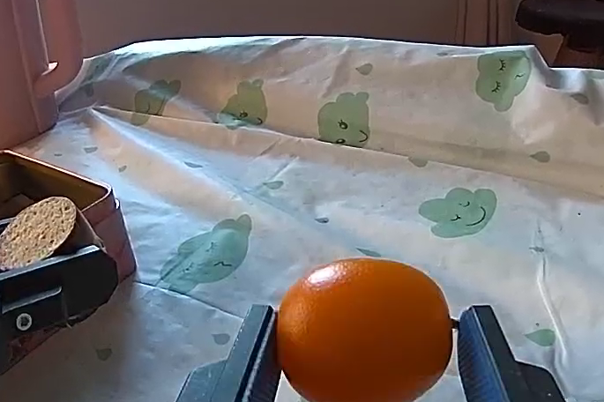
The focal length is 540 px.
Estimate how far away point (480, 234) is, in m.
0.296
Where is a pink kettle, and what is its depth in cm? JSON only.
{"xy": [4, 47], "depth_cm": 42.0}
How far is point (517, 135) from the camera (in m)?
0.365
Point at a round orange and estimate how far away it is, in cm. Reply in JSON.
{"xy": [361, 329], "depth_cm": 10.3}
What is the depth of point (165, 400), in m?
0.197
